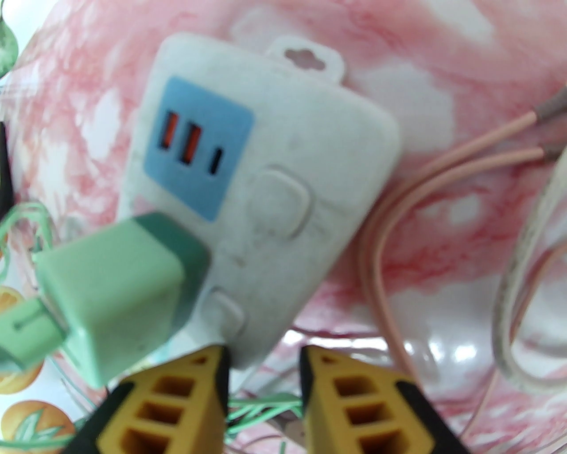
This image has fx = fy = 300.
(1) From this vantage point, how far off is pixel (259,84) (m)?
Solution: It's about 0.065 m away.
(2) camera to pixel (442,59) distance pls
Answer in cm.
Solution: Its depth is about 6.6 cm.
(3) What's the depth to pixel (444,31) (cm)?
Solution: I'd say 6.3 cm.
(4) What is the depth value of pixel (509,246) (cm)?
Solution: Approximately 6.8 cm.
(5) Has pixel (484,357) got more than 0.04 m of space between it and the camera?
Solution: yes
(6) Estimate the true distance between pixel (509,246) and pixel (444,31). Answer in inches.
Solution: Just about 2.7 in.
